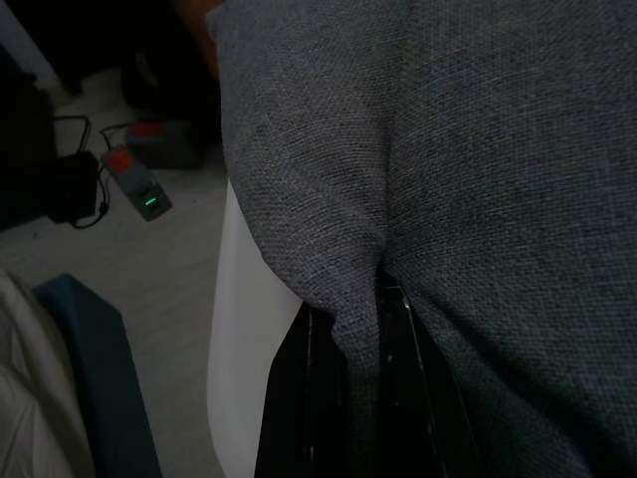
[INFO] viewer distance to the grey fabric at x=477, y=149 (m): 0.090
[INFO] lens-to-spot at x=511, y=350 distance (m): 0.079
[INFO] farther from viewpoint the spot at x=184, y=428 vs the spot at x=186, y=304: spot at x=186, y=304
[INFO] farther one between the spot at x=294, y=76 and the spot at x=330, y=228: spot at x=294, y=76
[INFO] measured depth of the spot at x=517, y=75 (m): 0.090
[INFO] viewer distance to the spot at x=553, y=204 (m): 0.080
